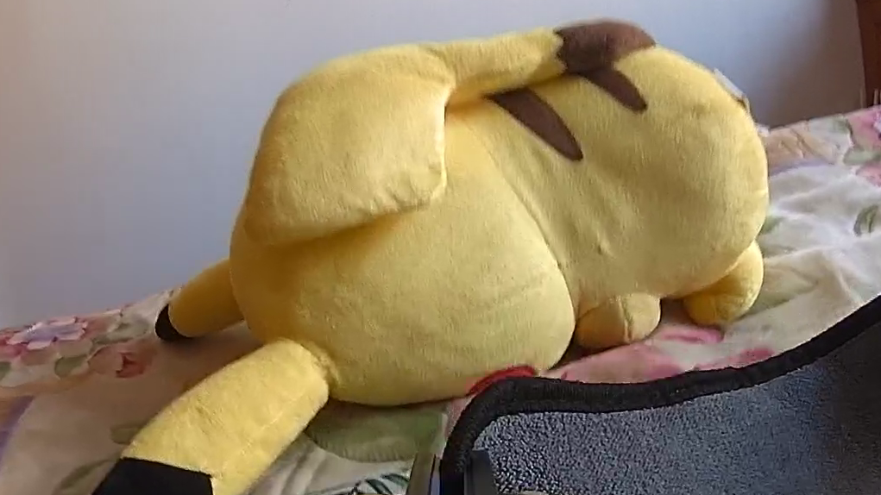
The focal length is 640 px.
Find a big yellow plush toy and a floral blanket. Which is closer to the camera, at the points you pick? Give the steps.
Big yellow plush toy: at (462, 209), depth ≈ 36.4 cm
Floral blanket: at (16, 423), depth ≈ 41.6 cm
Compare the depths: 36.4 < 41.6
Closer: big yellow plush toy
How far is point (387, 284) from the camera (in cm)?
35.0
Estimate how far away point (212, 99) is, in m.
1.231
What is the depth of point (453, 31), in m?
1.260
